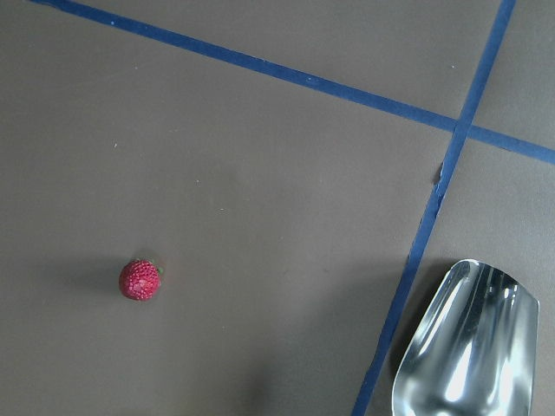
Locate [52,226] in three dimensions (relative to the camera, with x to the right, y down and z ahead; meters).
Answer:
(-0.189, 0.017, 0.335)

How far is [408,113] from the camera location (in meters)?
0.31

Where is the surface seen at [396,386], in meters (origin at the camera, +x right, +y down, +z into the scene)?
(0.086, 0.132, 0.292)

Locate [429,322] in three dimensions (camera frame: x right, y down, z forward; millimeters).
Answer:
(112, 86, 298)

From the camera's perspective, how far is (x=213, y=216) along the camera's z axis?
32.4 cm

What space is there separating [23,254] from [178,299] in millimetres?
138

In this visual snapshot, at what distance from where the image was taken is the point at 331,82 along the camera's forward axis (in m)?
0.31

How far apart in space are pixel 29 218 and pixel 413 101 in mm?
326

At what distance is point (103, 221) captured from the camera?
1.087ft

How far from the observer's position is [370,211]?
12.34 inches

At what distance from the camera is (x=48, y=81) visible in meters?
0.33

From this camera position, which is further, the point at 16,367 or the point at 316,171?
the point at 16,367

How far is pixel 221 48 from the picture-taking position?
1.029 feet

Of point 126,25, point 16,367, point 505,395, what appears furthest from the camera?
point 16,367

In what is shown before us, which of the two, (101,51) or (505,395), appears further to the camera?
(101,51)

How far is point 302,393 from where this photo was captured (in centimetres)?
32.8

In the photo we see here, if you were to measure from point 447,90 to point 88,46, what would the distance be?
0.28m

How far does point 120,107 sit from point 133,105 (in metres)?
0.01

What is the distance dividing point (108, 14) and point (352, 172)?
9.11 inches

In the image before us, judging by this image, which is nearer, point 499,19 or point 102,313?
point 499,19

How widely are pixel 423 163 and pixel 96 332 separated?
0.30m

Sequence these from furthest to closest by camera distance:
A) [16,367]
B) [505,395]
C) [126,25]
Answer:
[16,367]
[126,25]
[505,395]

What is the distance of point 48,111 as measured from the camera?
0.33 meters
